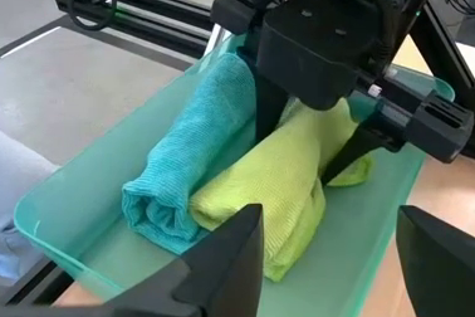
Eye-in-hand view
Q1. how much do we shift the wrist sideways to center the fingers on the basket at (72,225)
(in centimetres) Roughly is fine. Leave out the unit. Count right as positive.
A1. -14

Q2. How far is it, along the gripper's heading, from the fingertips to the basket at (72,225) (centimetres)? Roughly is fine. Leave out the unit.
A2. 12

